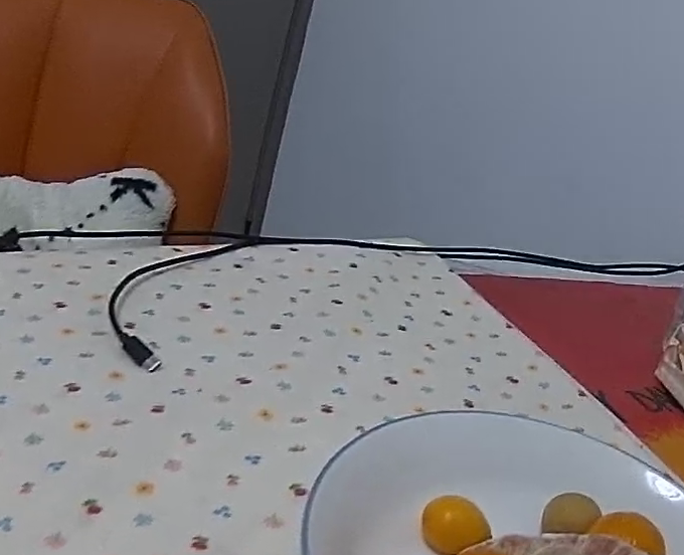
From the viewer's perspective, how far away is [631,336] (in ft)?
1.958

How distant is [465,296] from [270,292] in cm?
15.7

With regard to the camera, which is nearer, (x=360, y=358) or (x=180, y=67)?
(x=360, y=358)

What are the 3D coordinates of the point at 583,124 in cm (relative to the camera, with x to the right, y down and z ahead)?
(36.5, -24.4, 109.3)

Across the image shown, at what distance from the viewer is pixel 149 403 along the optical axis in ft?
1.139

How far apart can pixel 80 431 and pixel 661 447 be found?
0.345 meters

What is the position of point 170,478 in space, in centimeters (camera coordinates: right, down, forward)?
(-7.3, 8.3, 30.3)

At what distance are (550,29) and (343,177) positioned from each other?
635 millimetres

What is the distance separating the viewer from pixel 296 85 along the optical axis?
72.02 inches

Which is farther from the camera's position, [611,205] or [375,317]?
[611,205]

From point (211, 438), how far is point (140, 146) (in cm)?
53.6

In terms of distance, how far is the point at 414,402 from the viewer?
408mm

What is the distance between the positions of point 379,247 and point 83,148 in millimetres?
398

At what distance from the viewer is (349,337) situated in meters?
0.462

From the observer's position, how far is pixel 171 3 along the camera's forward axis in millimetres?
824

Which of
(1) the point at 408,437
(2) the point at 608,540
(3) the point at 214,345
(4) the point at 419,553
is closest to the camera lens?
(2) the point at 608,540

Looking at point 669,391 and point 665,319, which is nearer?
point 669,391

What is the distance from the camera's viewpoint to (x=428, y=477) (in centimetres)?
30.9

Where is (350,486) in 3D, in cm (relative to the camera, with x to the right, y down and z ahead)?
(0.3, 7.9, 27.6)

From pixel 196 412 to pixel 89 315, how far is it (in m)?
0.110

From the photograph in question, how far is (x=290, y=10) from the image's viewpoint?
5.764ft

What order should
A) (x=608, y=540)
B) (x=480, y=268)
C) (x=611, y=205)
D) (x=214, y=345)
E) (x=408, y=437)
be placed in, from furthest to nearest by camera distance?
(x=611, y=205)
(x=480, y=268)
(x=214, y=345)
(x=408, y=437)
(x=608, y=540)

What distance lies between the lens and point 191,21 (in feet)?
2.657
